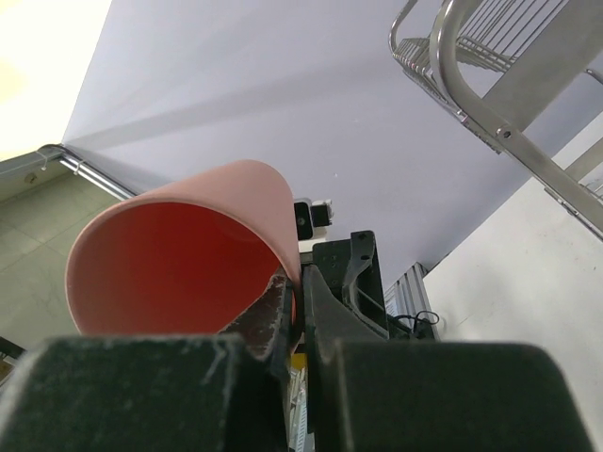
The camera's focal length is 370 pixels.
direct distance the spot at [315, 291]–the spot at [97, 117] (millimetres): 966
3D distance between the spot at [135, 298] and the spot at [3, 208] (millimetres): 3682
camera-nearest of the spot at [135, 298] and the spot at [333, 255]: spot at [135, 298]
